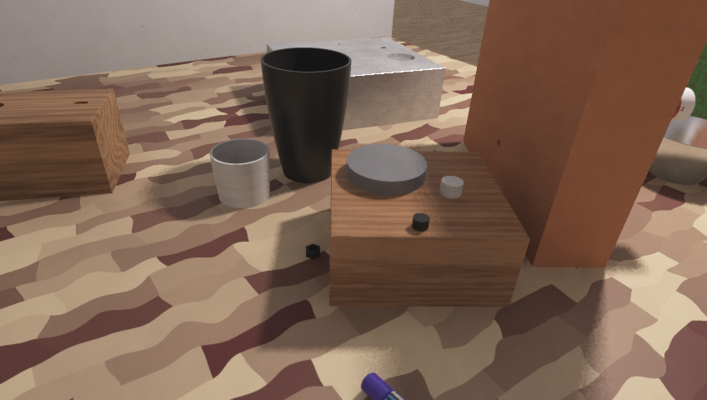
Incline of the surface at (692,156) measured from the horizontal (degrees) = 68
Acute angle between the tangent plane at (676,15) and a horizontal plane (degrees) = 90
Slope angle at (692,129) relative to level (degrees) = 67
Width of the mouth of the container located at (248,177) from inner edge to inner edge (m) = 0.041
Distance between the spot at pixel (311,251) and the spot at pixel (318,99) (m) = 0.114
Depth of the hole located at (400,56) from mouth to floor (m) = 0.004
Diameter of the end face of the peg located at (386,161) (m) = 0.053
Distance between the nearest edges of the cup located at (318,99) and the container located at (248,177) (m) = 0.013
